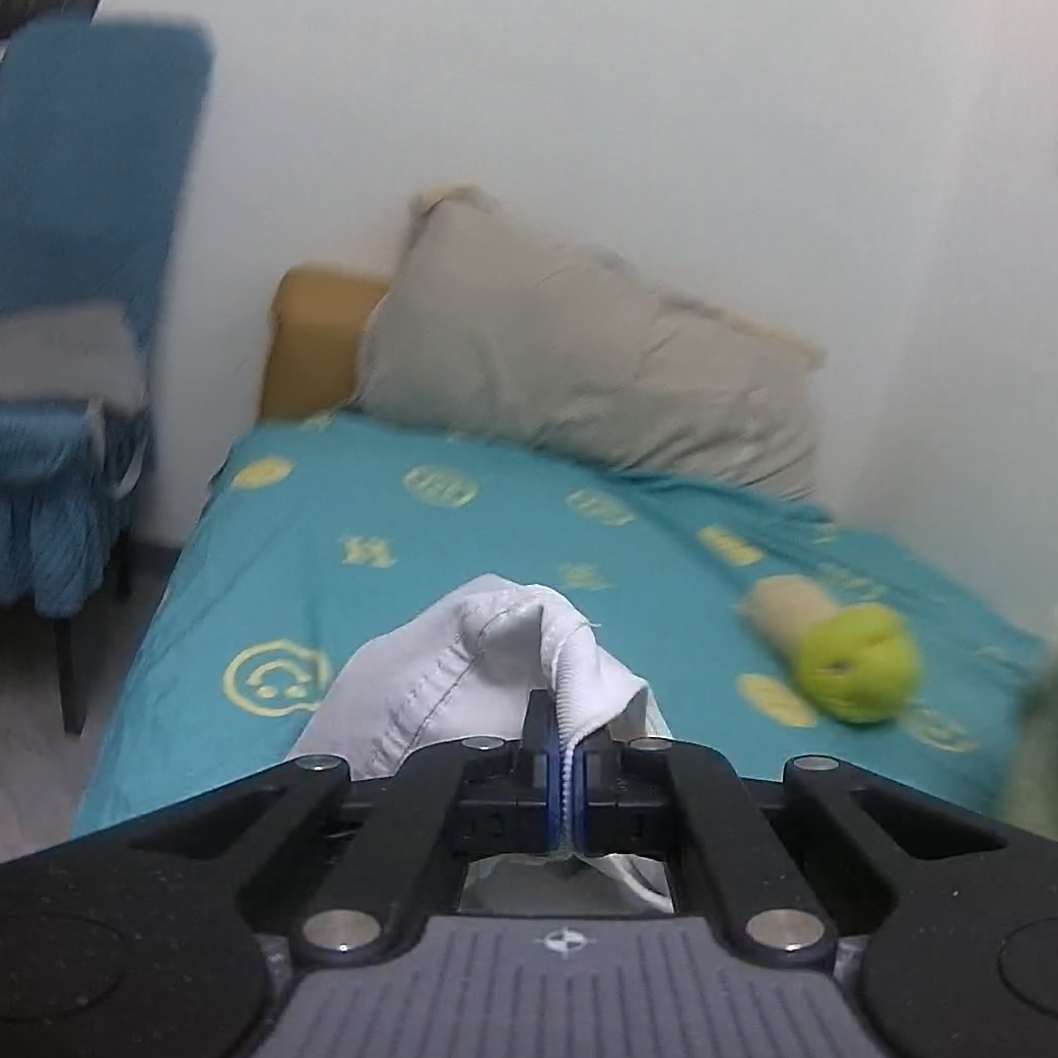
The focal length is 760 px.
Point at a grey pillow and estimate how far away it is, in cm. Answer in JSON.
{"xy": [499, 331], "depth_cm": 98.5}
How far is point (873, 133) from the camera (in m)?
1.181
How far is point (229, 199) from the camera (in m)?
1.000
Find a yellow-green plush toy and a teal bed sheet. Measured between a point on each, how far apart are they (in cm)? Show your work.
Yellow-green plush toy: at (854, 661), depth ≈ 63.1 cm
Teal bed sheet: at (341, 523), depth ≈ 69.7 cm
Offset across the image ≈ 48.3 cm
Depth offset = 69.7 - 63.1 = 6.6 cm
Total distance = √(offset across the image² + depth offset²) = √(48.3² + 6.6²) = 48.7 cm
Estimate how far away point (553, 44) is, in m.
1.009
